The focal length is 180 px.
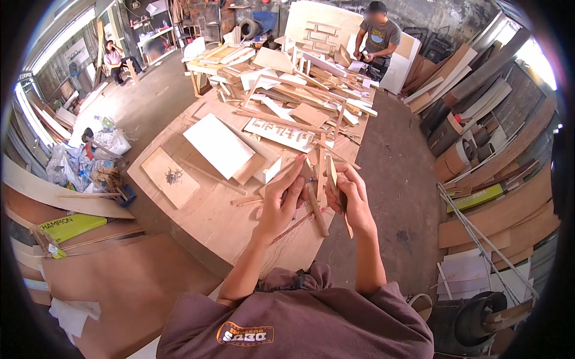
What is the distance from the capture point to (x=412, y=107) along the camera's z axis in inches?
96.58

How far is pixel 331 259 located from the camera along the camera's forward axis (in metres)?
1.379

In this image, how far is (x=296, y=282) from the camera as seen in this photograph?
484 millimetres

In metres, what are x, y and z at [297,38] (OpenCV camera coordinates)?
(0.221, -2.418, 2.667)

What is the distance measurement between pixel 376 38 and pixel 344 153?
60.57 inches

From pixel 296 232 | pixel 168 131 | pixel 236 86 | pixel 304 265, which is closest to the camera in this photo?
pixel 304 265

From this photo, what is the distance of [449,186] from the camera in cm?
166.7

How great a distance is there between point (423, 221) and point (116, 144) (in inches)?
145.47

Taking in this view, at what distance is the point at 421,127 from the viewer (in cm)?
223.2

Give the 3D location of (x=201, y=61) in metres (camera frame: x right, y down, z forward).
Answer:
(-1.006, -1.339, 1.752)

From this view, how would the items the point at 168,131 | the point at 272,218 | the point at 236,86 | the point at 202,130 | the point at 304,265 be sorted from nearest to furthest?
the point at 272,218
the point at 304,265
the point at 202,130
the point at 168,131
the point at 236,86

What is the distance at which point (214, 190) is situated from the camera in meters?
0.863

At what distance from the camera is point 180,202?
79.3 cm

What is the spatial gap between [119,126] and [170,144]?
188.3 cm

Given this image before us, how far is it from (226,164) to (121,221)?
1573mm

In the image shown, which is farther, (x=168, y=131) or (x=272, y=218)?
(x=168, y=131)

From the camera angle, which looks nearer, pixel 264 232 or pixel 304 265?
pixel 264 232

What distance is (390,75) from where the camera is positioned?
2.637m

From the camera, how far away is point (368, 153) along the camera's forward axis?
1.944 meters

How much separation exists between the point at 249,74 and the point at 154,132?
5.450ft

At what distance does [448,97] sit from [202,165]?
3.173 metres

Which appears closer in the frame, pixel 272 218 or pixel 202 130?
pixel 272 218

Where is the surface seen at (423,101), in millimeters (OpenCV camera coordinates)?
(2282, -1186, 2246)
